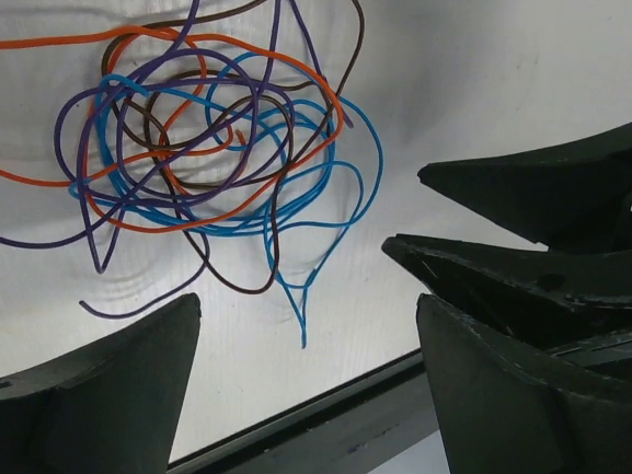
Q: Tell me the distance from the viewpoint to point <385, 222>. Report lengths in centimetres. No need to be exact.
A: 26 cm
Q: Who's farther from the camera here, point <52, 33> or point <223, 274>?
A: Point <223, 274>
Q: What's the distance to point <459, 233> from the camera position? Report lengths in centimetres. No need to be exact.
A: 32 cm
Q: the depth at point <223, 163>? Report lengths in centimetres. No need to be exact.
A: 18 cm
